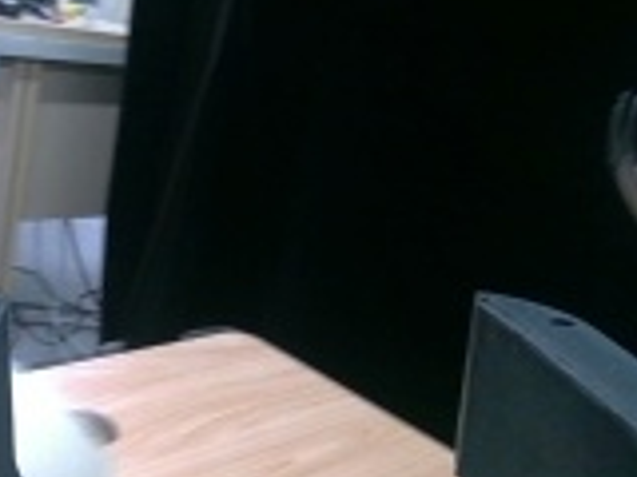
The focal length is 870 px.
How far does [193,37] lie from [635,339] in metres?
0.88

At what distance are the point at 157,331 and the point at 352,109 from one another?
0.57 meters

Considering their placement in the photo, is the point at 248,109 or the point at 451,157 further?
the point at 248,109

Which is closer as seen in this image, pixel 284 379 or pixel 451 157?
pixel 284 379

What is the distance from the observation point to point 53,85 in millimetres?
1719

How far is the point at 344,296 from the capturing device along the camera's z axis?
1693 millimetres

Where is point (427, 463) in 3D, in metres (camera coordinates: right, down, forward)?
(0.079, 0.169, 0.662)

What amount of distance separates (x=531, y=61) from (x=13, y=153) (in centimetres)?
97.5

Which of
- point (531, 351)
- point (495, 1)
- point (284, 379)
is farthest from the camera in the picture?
point (495, 1)

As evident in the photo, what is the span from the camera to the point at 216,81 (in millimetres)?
1598

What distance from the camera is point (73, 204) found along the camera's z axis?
1.86 m

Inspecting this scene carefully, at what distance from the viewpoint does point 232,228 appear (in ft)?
5.74

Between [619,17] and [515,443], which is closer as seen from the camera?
[515,443]

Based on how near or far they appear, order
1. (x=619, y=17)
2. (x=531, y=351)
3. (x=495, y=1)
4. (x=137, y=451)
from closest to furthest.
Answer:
(x=531, y=351), (x=137, y=451), (x=619, y=17), (x=495, y=1)

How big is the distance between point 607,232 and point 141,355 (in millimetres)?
871

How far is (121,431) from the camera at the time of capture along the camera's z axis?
23.08 inches

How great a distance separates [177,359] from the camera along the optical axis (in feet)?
2.35

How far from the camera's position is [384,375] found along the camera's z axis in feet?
5.40

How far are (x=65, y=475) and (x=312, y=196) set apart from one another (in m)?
1.55

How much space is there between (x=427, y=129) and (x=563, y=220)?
281 mm

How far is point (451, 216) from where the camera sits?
1533mm

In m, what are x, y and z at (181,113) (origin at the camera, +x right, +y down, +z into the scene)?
(-0.257, -0.232, 1.609)

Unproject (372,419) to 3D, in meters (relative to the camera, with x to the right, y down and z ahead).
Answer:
(0.041, 0.147, 0.709)
